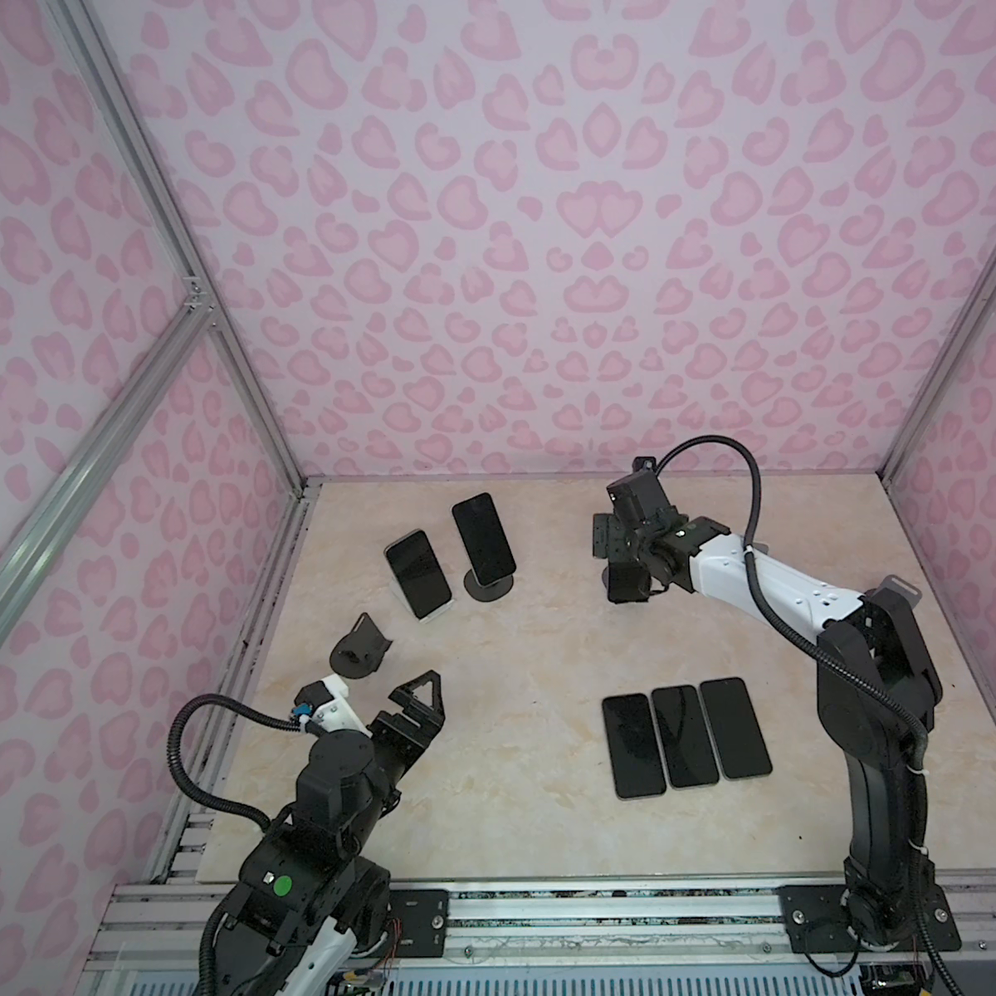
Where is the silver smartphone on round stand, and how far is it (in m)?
(485, 541), 0.987 m
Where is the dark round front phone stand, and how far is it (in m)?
(359, 654), 0.922 m
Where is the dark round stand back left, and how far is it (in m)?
(485, 592), 1.050 m
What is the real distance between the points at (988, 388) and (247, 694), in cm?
127.2
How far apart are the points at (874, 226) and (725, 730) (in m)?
0.765
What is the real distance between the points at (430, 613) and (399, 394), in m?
0.400
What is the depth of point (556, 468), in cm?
124.9
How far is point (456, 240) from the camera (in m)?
0.916
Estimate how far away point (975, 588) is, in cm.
104.2
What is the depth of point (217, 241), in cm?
90.2
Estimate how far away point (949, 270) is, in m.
0.955
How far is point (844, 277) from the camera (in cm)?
96.6
